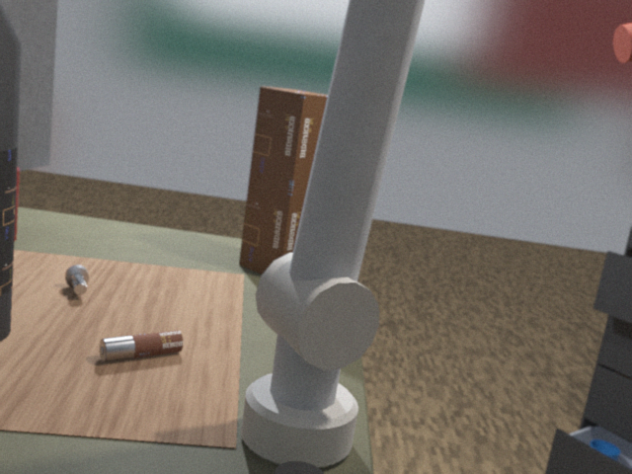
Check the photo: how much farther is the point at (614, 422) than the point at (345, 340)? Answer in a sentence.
Depth difference is 140.0 cm.
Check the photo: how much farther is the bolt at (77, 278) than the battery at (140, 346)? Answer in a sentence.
Depth difference is 12.0 cm.
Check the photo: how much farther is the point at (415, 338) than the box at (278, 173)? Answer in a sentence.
Depth difference is 200.2 cm.
